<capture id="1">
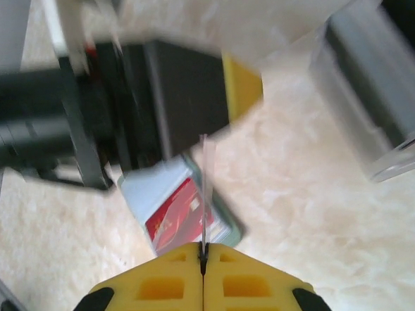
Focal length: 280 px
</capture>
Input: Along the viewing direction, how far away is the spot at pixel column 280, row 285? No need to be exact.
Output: Around 6 cm.
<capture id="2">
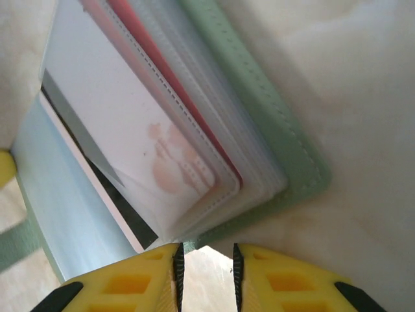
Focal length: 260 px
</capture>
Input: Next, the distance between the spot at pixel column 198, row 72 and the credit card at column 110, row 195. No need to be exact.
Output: Around 6 cm.
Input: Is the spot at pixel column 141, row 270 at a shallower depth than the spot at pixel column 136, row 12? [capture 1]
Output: Yes.
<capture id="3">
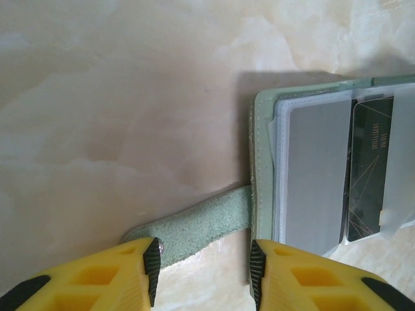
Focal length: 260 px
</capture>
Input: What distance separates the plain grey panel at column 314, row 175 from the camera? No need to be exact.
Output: Around 12 cm.
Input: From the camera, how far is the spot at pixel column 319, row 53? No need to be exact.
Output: Around 12 cm.
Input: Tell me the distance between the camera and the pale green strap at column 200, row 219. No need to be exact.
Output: Around 11 cm.
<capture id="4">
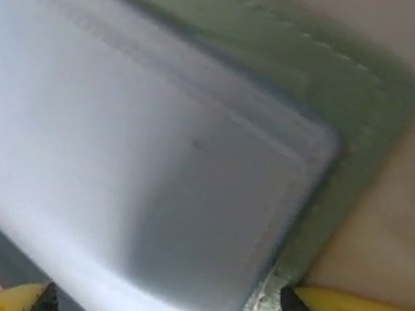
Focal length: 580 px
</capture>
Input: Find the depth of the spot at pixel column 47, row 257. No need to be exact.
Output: Around 11 cm.
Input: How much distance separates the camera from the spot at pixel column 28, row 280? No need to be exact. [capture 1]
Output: Around 49 cm.
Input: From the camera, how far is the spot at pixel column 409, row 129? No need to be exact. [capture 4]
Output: Around 8 cm.
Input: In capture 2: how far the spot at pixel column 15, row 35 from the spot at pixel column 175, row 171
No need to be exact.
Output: Around 14 cm.
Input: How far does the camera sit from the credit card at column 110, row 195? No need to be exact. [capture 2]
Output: Around 10 cm.
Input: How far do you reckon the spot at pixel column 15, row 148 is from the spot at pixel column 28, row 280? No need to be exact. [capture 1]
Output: Around 47 cm.
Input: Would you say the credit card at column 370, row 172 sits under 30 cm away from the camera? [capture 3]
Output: Yes.
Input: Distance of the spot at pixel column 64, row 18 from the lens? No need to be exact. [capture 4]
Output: Around 9 cm.
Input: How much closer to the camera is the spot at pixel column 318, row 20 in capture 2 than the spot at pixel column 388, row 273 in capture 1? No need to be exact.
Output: 12 cm.
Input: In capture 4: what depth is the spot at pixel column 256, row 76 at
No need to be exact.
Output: Around 8 cm.
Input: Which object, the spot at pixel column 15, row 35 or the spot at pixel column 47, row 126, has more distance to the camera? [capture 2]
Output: The spot at pixel column 15, row 35.
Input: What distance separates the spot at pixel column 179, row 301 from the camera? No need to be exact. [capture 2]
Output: Around 9 cm.
